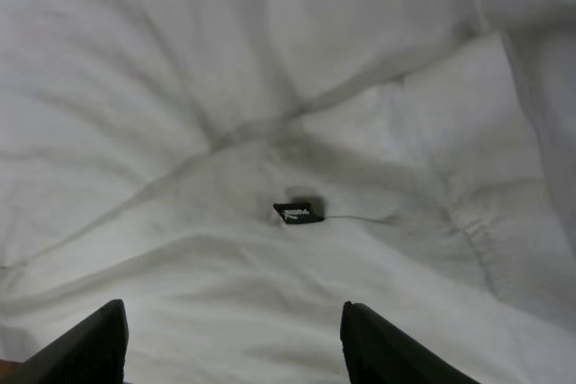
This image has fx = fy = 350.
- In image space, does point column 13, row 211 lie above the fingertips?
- Yes.
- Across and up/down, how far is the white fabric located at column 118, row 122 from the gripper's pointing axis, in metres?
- It's 0.069 m to the left and 0.026 m up in the gripper's frame.
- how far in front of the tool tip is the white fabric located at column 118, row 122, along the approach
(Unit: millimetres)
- Approx. 118 mm.
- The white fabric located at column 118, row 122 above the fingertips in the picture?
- Yes.
